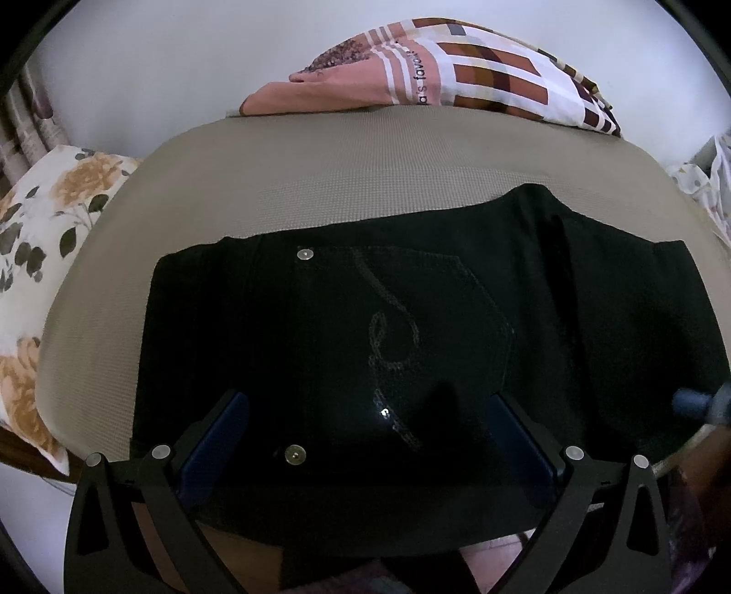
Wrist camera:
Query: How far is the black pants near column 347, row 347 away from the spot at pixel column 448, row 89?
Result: About 39.4cm
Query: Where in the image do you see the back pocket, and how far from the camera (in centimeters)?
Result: column 411, row 329, 14.6cm
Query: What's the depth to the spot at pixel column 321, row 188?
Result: About 25.2cm
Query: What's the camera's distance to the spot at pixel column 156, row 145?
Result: About 51.3cm
